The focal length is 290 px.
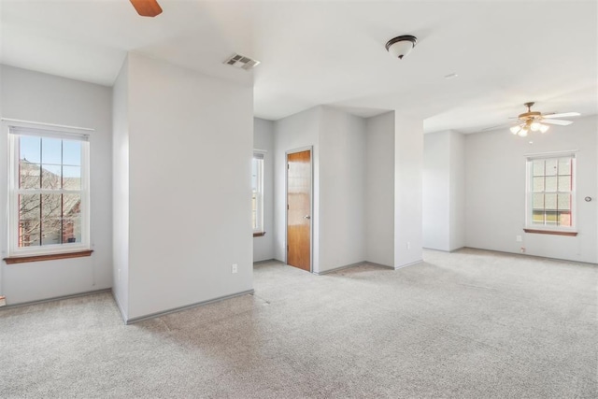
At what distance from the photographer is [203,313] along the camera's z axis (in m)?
3.19

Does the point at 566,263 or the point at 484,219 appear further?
the point at 484,219

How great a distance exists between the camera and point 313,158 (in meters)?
4.89

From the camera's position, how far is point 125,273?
3.04 meters

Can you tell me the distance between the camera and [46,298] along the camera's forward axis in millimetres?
3457

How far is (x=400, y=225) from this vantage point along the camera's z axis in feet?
17.1

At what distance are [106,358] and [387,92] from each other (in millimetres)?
4363

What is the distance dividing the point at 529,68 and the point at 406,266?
3.42 meters

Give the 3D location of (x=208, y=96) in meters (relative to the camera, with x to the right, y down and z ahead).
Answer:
(-1.08, -1.23, 3.45)

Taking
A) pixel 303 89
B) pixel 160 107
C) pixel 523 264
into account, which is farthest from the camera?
pixel 523 264

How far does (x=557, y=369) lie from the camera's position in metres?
2.20

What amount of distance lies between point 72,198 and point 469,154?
791cm

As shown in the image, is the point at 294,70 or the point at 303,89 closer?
the point at 294,70

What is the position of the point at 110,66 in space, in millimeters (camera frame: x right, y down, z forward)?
(-2122, -1496, 3254)

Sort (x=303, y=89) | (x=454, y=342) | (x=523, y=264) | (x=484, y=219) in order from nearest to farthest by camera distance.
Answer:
1. (x=454, y=342)
2. (x=303, y=89)
3. (x=523, y=264)
4. (x=484, y=219)

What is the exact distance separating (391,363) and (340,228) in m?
2.97

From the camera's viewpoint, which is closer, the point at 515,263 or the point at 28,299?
the point at 28,299

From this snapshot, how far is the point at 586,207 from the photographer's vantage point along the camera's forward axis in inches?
217

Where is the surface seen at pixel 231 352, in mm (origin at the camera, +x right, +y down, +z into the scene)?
(-566, 1281, 2412)

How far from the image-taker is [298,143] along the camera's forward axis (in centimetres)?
519

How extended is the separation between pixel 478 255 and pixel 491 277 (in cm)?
176

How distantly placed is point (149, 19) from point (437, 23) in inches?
95.6

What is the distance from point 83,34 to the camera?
8.57 feet
